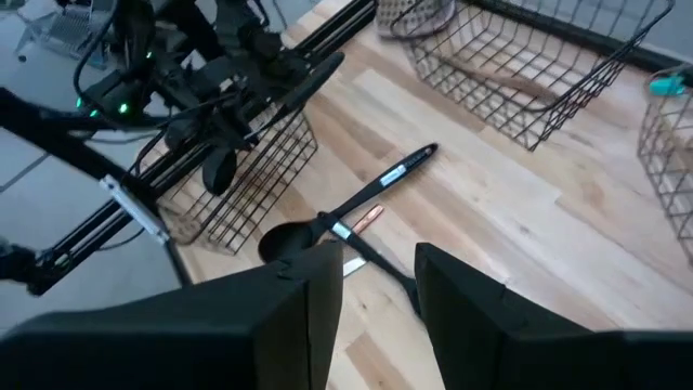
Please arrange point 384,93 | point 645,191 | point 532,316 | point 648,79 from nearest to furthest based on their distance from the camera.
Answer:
point 532,316
point 645,191
point 648,79
point 384,93

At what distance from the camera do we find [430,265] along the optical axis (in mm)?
90

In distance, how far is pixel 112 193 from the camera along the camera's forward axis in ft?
2.066

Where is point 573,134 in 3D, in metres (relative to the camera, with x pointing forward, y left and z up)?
(0.490, -0.318, 0.088)

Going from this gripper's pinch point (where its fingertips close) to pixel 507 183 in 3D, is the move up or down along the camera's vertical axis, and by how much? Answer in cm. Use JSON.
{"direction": "up", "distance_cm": 3.8}

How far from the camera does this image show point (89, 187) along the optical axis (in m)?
2.085

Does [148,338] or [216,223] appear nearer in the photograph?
[148,338]

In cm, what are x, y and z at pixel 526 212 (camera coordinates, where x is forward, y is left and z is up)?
(46.0, -23.6, -2.0)

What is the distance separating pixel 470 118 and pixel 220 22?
0.450 m

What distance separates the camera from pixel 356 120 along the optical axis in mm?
636

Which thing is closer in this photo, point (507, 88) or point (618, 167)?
point (618, 167)

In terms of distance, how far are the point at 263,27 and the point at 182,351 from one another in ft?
2.253

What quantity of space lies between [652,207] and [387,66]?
1.538 ft

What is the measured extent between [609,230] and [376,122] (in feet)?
1.221

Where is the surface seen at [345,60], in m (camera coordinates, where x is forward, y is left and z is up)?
(0.726, 0.002, 0.284)

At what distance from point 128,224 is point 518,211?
717mm

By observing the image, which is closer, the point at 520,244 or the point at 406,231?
the point at 520,244

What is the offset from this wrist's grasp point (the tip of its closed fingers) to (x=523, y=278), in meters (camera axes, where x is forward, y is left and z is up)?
(0.316, -0.204, -0.080)

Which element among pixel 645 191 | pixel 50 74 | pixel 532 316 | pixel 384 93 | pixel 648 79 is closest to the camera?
pixel 532 316

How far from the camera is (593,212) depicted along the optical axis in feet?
1.422

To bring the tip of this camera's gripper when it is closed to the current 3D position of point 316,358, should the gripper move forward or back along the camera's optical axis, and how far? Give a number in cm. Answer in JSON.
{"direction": "back", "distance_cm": 4.0}

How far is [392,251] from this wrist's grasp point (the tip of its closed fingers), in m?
0.395

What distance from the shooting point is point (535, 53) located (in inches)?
22.77

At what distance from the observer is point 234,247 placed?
1.939 ft

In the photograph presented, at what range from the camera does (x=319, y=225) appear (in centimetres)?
52.5

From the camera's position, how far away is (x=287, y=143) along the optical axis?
66.7 cm

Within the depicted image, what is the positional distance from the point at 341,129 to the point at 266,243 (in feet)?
0.837
